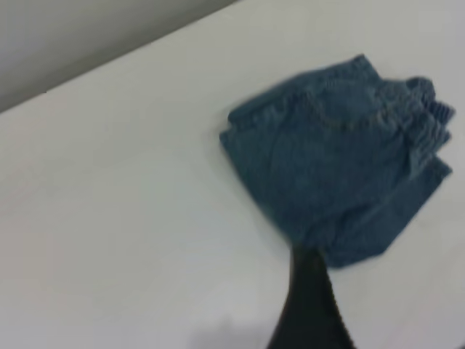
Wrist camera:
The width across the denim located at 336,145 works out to 28.8 centimetres.
